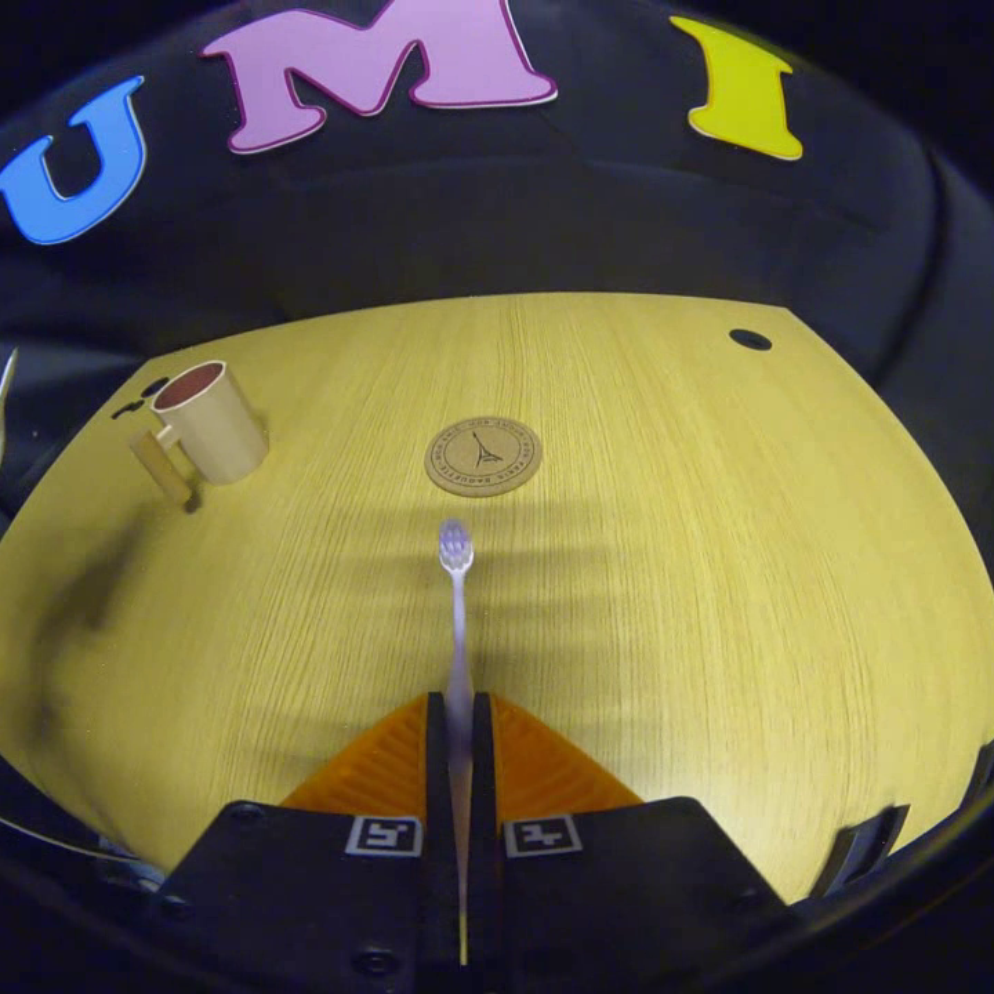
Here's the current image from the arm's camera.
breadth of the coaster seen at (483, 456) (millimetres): 87
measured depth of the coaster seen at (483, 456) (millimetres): 335
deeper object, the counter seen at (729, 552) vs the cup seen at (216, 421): cup
